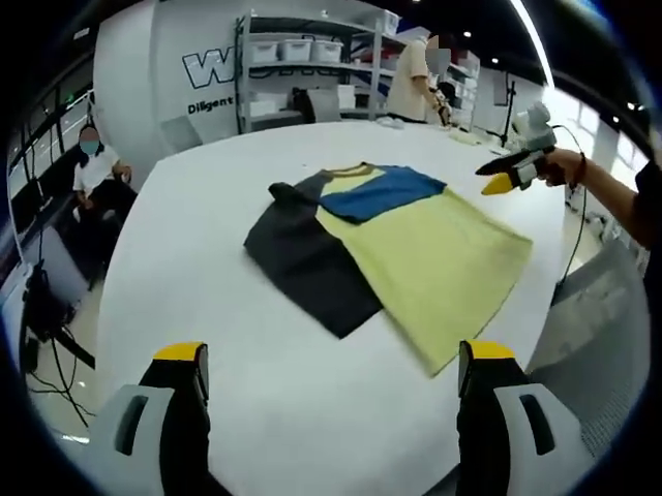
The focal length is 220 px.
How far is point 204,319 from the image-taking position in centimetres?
20.0

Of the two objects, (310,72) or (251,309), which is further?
(310,72)

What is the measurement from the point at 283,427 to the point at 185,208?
16.86 inches

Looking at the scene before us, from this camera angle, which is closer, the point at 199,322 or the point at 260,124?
the point at 199,322

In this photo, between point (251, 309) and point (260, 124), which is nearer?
point (251, 309)

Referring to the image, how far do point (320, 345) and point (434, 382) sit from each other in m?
0.116

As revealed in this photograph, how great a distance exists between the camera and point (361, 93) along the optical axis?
239.4 cm

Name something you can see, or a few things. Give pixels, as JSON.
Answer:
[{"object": "big round white table", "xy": [208, 341]}]

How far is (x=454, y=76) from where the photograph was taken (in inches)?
106.77

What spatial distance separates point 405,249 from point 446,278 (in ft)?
0.232

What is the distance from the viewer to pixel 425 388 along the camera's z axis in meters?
0.158

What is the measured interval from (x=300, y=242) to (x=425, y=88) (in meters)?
1.565

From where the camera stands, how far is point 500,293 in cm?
23.6

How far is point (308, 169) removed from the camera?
50.3 centimetres

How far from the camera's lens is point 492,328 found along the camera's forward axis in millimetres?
199

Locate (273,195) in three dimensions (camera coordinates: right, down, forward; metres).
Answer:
(-0.108, -0.091, 0.364)

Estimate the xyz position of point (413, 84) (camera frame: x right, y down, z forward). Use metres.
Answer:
(0.561, -1.187, 1.189)

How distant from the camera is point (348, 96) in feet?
7.009
